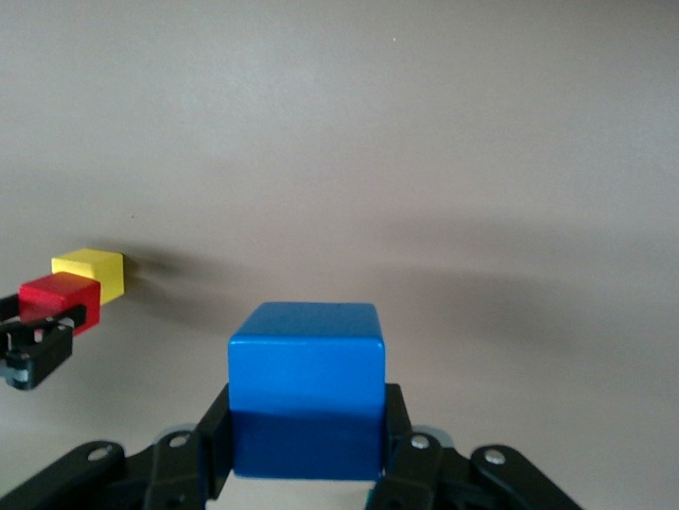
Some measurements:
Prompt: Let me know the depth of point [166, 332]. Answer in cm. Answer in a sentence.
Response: Looking through the camera, point [166, 332] is about 48.6 cm away.

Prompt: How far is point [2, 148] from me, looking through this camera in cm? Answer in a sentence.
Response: In camera coordinates, point [2, 148] has a depth of 45.5 cm.

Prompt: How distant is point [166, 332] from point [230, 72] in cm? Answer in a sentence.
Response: The distance separating point [230, 72] and point [166, 332] is roughly 30.0 cm.

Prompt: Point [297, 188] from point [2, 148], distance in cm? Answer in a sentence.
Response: The distance from point [297, 188] to point [2, 148] is 33.9 cm.

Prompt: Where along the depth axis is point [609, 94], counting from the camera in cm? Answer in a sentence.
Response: Along the camera's viewing axis, point [609, 94] is 36.6 cm out.

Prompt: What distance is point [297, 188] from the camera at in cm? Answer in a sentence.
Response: The camera sees point [297, 188] at a depth of 42.4 cm.

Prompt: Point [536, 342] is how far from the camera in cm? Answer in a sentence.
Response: From the viewpoint of this photo, point [536, 342] is 43.2 cm away.

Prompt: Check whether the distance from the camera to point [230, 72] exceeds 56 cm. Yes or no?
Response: No

